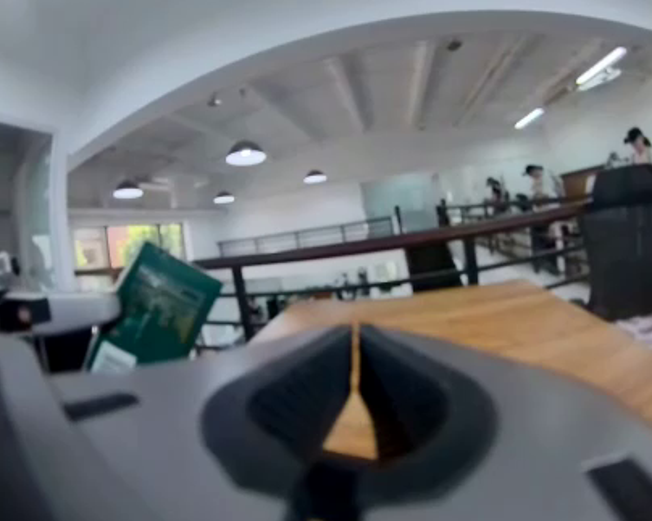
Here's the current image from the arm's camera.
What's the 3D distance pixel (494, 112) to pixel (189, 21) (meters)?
About 6.254 m.
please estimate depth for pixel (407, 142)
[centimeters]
About 517.7 cm.
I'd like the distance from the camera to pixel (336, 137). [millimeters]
About 5546 mm.
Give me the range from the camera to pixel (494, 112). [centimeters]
About 425.3 cm.
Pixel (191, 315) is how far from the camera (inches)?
About 9.1 in.
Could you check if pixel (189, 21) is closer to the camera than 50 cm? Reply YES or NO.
NO.
